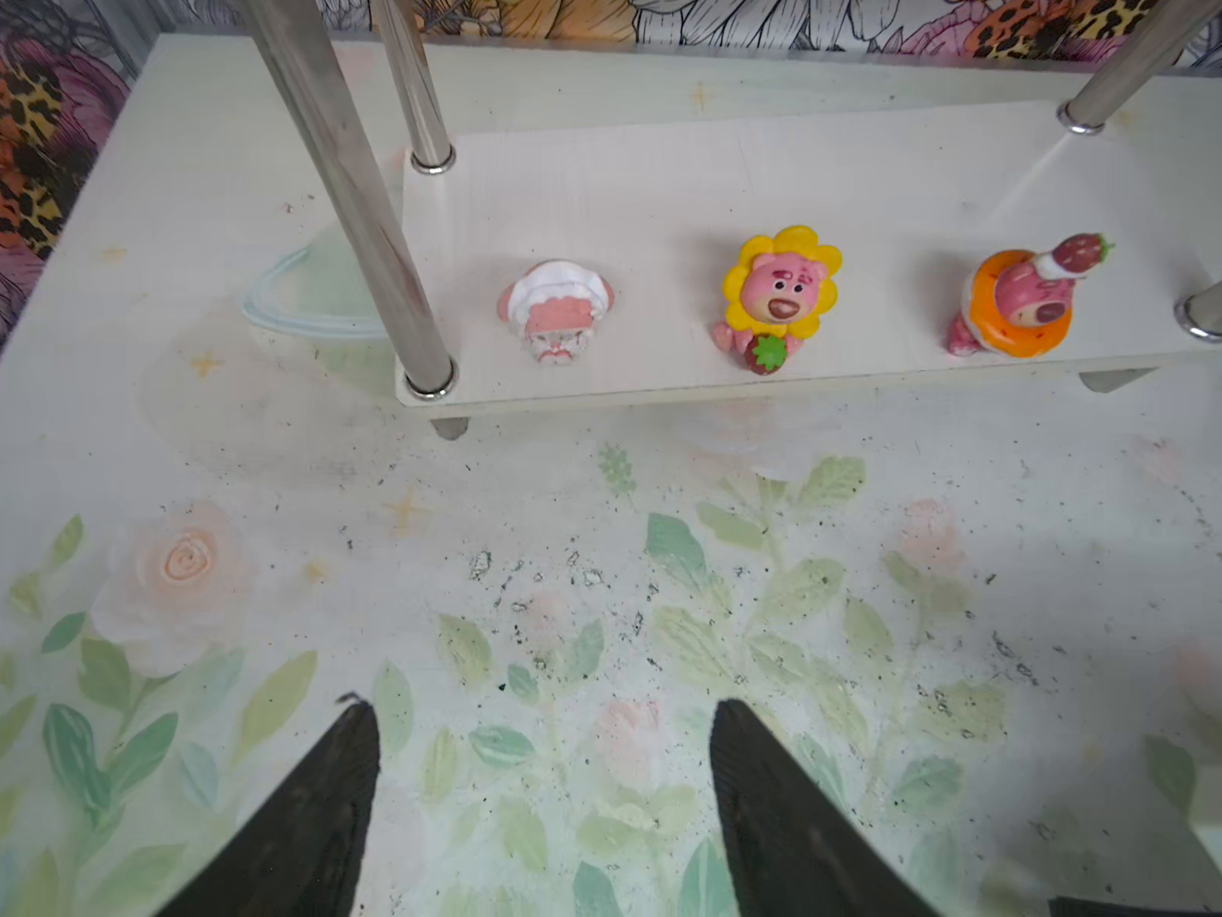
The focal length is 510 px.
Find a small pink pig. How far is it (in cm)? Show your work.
Location: (554, 303)
Edge pixels: (523, 339), (596, 274)
Size in pixels = sqrt((596 - 523)^2 + (339 - 274)^2) = 98 px
Actual size ≈ 4.7 cm
Distance from the camera = focal length * actual size / size in pixels = 510 * 4.7 / 98 = 24.5 cm
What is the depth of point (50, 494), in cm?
33.8
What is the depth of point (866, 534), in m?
0.328
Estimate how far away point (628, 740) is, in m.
0.288
